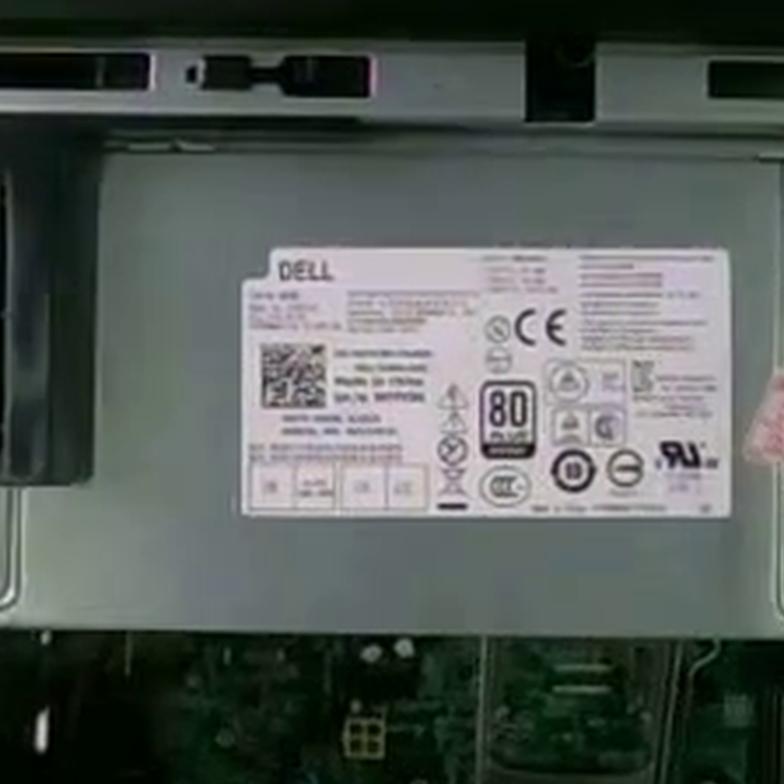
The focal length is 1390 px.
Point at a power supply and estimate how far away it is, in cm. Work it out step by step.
Location: (411, 407)
Endpoints: (95, 383), (763, 392)
Span in the image = √((763 − 95)² + (392 − 383)²) = 668 px
Real span ≈ 10.6 cm
Distance = focal length × real span / span in the image = 1390 × 10.6 / 668 = 22.1 cm
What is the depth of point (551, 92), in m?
0.21
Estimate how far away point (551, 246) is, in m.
0.22
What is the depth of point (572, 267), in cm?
22.0
